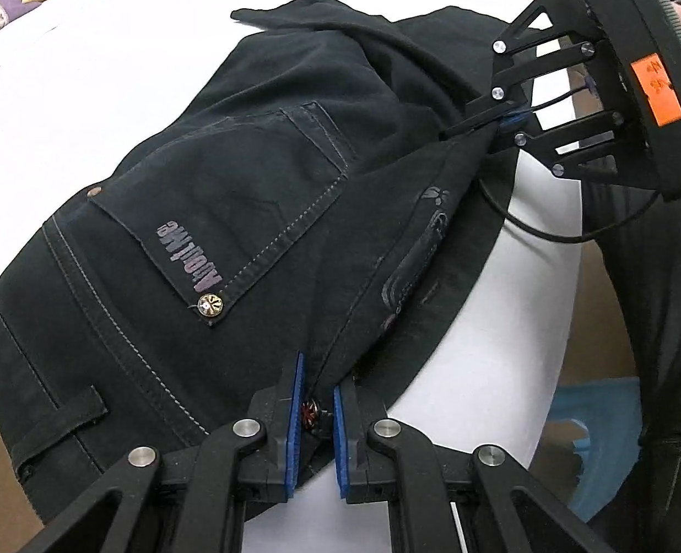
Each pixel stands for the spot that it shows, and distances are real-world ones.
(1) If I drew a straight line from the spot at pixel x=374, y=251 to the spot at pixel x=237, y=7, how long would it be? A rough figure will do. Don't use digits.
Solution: fifty-one centimetres
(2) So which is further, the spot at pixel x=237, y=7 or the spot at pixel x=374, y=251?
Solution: the spot at pixel x=237, y=7
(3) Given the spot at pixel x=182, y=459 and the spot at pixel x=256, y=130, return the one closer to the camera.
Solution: the spot at pixel x=182, y=459
